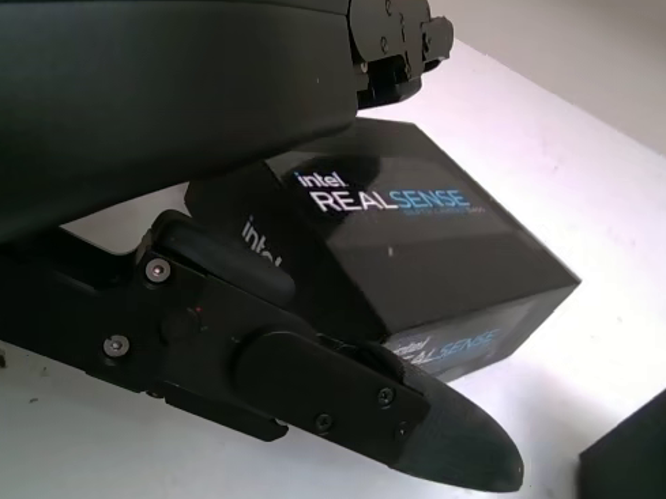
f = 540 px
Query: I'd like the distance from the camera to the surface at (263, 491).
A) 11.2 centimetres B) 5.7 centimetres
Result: A
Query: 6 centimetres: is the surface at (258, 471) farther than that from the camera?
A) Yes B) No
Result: A
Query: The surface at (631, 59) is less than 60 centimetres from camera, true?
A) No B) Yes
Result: B
